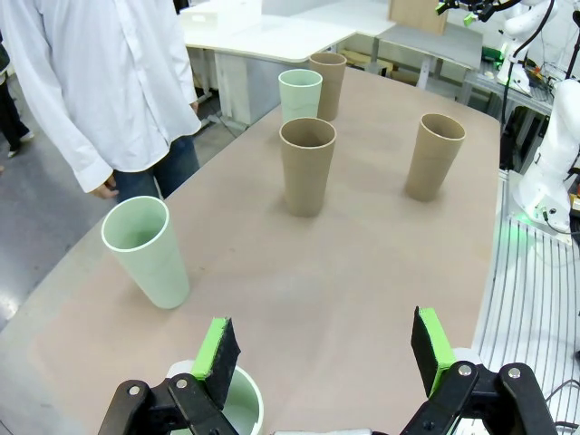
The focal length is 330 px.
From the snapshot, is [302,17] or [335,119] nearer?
[335,119]

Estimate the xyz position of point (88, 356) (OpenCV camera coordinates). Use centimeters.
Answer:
(-30.0, 19.7, 39.4)

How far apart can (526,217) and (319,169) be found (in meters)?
0.69

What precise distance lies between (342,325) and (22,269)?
1994 mm

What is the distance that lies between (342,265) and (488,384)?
1.436ft

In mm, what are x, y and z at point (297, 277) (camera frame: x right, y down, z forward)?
(10, 83, 502)

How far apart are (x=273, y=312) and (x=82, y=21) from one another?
0.65 meters

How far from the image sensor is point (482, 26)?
7.614 ft

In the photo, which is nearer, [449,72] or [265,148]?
[265,148]

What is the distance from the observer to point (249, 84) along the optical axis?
2113 millimetres

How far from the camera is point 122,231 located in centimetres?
38.6

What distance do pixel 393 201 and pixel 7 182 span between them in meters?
2.97

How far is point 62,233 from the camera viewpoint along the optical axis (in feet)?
5.54

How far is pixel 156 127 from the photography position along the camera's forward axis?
0.77 metres

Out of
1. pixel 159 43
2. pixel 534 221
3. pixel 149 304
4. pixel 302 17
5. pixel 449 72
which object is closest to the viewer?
pixel 149 304

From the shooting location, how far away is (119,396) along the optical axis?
8.1 cm

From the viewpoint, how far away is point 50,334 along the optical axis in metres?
0.41

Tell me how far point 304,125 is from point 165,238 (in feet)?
0.95

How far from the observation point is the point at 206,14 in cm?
124.5

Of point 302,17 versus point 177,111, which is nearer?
point 177,111

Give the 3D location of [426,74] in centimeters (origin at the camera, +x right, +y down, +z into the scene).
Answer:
(83.0, -91.4, 175.9)

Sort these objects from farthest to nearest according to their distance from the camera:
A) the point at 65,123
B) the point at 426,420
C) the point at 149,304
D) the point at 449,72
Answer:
the point at 449,72
the point at 65,123
the point at 149,304
the point at 426,420

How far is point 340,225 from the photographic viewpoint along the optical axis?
0.57 metres
